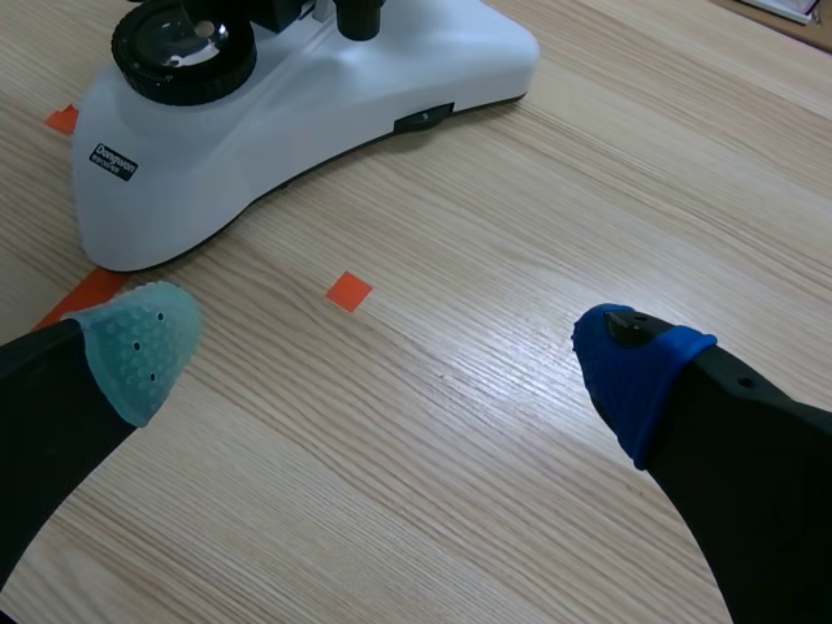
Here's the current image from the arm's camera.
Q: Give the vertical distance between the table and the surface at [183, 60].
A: 8.6 cm
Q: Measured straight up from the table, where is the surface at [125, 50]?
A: 8.5 cm
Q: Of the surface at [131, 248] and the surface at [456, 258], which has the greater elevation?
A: The surface at [131, 248]
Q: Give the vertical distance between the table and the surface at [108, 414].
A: 16.6 cm
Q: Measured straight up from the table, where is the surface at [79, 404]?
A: 17.4 cm
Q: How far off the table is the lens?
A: 26.4 cm
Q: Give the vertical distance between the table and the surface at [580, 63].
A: 0.0 cm
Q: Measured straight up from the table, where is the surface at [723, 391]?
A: 19.4 cm
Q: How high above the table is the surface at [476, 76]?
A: 3.5 cm
